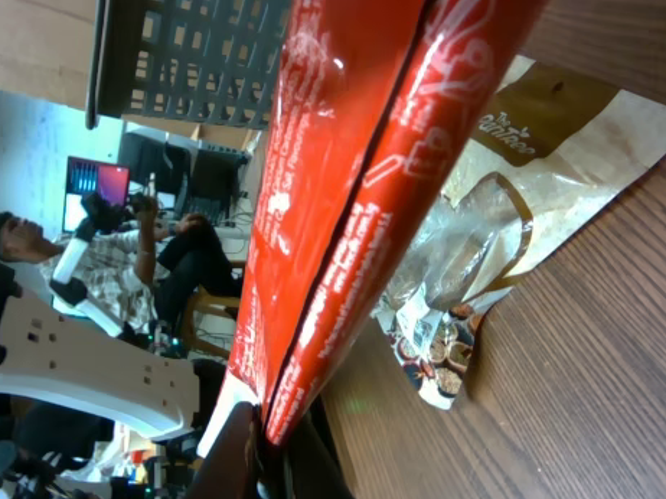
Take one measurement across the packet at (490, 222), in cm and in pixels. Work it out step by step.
True span ≈ 20.9 cm
Edges: (389, 340), (610, 85)
Span in pixels = √((610 − 389)² + (340 − 85)²) = 337 px
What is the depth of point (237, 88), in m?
0.478
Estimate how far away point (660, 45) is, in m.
0.232
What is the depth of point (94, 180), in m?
2.697
